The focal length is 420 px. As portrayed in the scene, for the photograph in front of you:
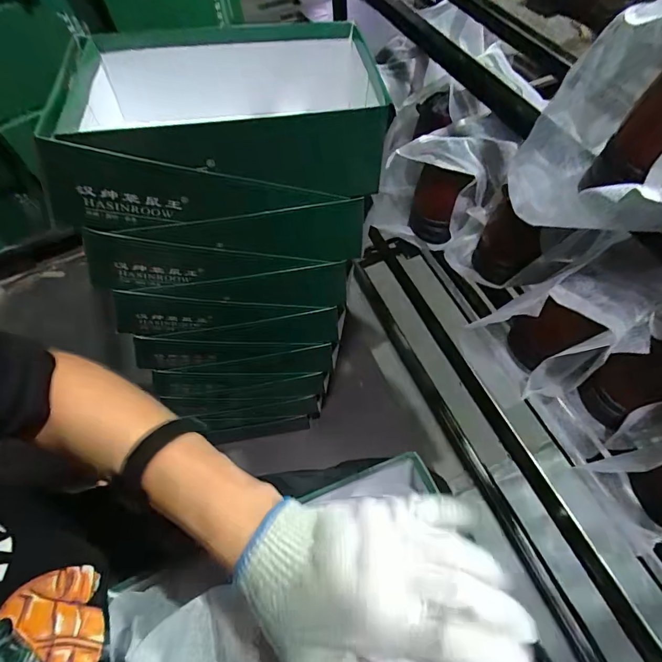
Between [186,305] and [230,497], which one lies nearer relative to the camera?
[230,497]

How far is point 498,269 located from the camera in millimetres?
571

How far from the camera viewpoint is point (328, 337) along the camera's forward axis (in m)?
0.73

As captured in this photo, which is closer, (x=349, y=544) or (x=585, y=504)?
(x=349, y=544)

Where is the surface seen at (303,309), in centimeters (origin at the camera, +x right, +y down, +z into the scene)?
(-4.2, -3.3, 64.9)

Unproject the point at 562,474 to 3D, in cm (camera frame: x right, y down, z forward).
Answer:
(55.5, 34.5, 100.0)

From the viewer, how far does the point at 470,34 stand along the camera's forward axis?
0.75 m

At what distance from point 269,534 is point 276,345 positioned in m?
0.45

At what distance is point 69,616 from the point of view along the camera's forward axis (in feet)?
0.99

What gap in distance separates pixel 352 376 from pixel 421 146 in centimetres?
69.9

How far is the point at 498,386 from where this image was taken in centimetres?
106.3

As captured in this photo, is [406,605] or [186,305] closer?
[406,605]

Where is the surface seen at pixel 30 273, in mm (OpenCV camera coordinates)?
(-1014, -194, 1405)

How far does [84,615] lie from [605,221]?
1.617 feet

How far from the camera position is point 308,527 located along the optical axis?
292mm

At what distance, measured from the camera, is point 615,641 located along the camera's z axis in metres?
0.88

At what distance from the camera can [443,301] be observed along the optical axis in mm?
1311

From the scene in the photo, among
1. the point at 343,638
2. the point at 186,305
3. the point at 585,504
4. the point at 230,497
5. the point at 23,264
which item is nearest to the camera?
the point at 343,638

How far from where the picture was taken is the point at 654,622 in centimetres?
84.9

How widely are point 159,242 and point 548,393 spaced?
1.620ft

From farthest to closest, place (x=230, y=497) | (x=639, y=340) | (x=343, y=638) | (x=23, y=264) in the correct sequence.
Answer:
(x=23, y=264)
(x=639, y=340)
(x=230, y=497)
(x=343, y=638)

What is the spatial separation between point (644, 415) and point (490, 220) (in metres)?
0.29

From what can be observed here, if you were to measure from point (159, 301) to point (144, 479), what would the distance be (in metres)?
0.32
